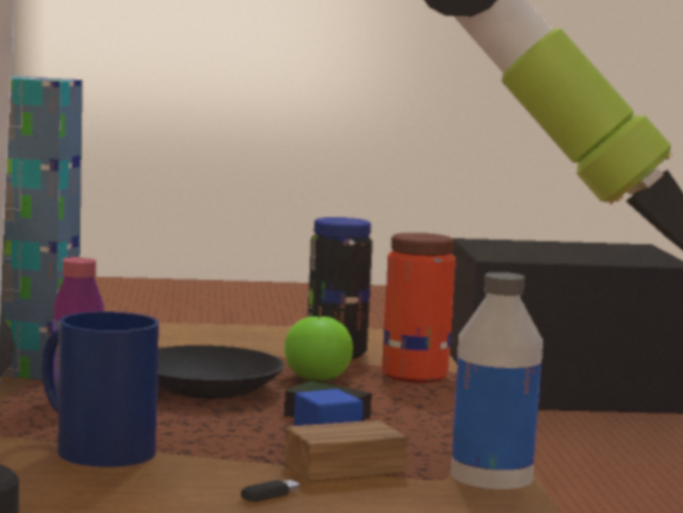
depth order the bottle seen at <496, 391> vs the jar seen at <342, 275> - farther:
jar
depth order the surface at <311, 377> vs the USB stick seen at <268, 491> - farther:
surface at <311, 377>
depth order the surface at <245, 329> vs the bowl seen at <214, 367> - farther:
surface at <245, 329>
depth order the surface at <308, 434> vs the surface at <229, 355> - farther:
surface at <229, 355>
